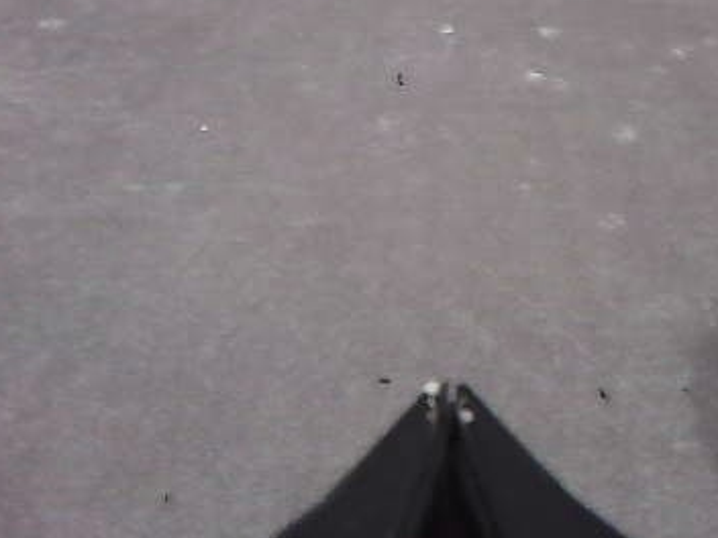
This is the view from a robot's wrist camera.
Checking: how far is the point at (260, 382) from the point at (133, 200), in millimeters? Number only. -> 132
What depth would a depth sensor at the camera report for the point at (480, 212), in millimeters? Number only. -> 400
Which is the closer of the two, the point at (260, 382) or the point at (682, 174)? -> point at (260, 382)
